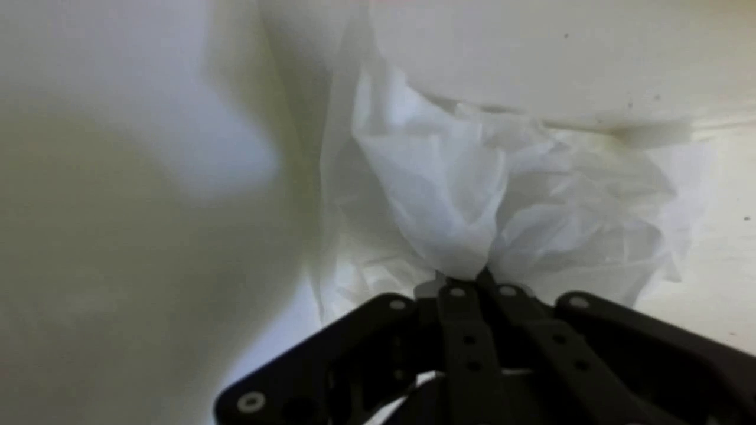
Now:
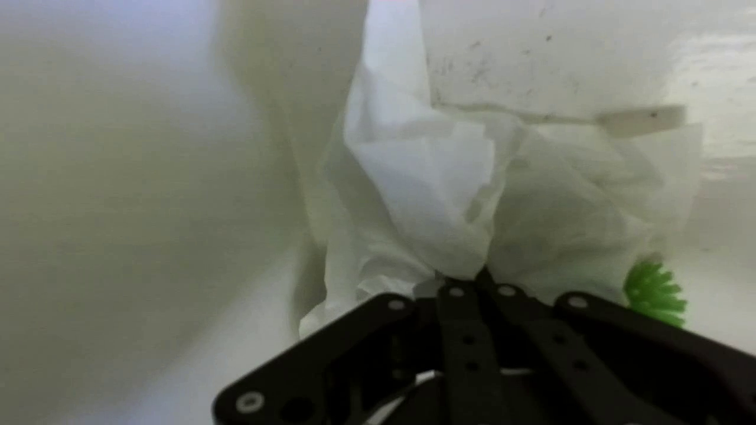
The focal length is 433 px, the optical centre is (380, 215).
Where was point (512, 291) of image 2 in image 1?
on the gripper
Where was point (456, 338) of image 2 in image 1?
on the gripper
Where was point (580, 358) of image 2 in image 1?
on the gripper
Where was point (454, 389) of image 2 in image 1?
on the gripper
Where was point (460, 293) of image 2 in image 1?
on the gripper
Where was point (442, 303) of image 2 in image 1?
on the gripper
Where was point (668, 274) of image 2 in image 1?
out of view
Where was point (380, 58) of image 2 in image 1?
hidden
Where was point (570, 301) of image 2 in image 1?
on the gripper
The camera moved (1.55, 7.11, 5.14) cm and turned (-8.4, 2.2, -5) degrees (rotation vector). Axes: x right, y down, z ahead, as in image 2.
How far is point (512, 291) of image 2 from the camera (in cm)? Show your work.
In image 1: it moves with the camera, so can't triangulate
Depth by eye ≈ 12.8 cm
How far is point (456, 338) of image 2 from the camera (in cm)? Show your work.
In image 1: it moves with the camera, so can't triangulate
Depth by eye ≈ 9.8 cm
